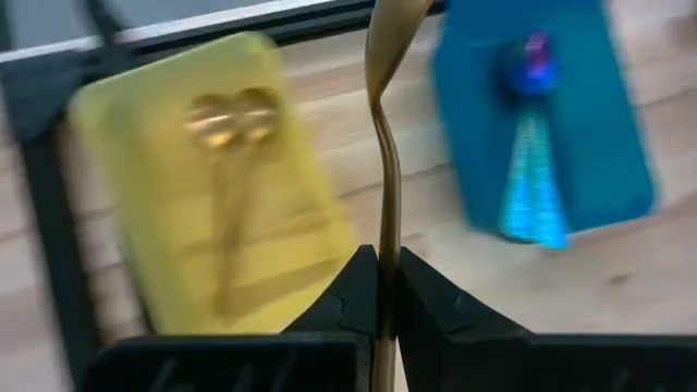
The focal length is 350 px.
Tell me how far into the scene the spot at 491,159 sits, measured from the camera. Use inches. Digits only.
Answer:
12.2
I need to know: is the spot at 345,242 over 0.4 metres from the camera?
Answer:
No.
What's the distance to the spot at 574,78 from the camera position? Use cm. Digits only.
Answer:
29.3
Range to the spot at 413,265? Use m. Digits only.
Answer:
0.090
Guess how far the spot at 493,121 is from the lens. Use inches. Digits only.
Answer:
12.3
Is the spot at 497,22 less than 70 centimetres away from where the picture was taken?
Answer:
Yes.
